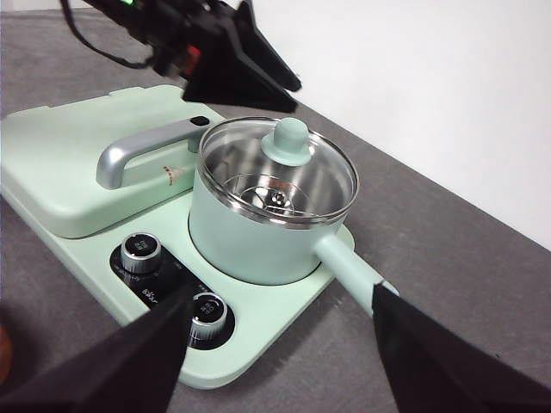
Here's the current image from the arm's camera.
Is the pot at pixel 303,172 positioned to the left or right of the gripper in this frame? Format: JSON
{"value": "right"}

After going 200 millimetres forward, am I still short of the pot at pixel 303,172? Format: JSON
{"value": true}

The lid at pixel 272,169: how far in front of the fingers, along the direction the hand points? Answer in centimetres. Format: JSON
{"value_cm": 25}

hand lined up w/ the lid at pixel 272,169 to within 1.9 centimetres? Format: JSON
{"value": false}

